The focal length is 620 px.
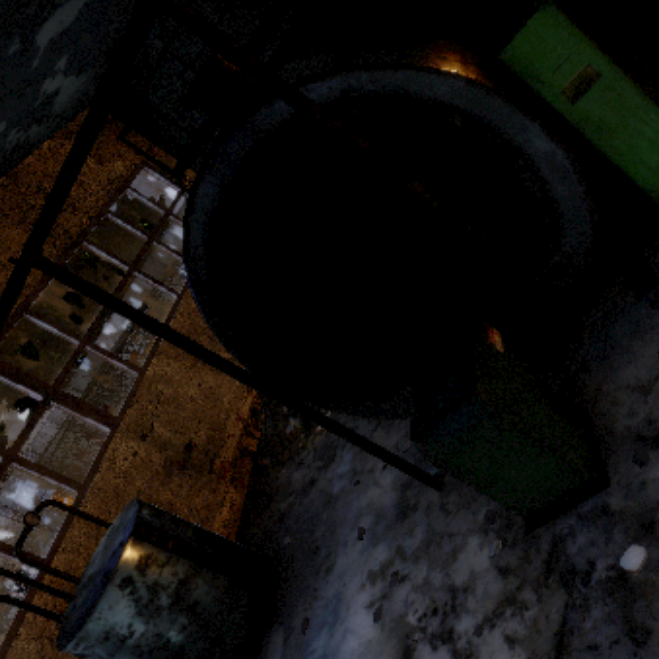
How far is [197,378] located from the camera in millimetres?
12861

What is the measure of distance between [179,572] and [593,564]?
17.4ft

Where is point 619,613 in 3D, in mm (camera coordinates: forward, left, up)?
(4048, -1940, -1898)

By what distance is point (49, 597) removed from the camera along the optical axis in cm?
867

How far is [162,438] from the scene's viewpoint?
11.4 metres

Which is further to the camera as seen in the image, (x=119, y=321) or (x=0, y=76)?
(x=119, y=321)

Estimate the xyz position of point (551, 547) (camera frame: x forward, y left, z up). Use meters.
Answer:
(4.84, -1.76, -1.73)

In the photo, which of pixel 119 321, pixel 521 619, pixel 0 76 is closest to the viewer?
pixel 521 619

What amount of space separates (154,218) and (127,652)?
22.6 meters

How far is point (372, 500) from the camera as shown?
7.61 meters

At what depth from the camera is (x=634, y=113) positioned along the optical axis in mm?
4503

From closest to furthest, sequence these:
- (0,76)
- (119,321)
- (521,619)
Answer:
(521,619)
(0,76)
(119,321)

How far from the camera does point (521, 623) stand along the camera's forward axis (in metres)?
4.69

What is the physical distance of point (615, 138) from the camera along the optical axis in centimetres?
463

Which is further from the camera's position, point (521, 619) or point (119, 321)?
point (119, 321)

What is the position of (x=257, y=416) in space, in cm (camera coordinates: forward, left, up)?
(1316, 149, -185)

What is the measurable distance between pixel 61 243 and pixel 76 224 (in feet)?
2.67

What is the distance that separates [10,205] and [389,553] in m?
10.6

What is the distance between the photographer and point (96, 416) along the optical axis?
11.0 meters

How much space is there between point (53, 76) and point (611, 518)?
1251 centimetres

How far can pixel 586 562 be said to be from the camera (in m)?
4.48

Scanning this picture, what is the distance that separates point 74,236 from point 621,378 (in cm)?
1159

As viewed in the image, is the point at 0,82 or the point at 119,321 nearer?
the point at 0,82
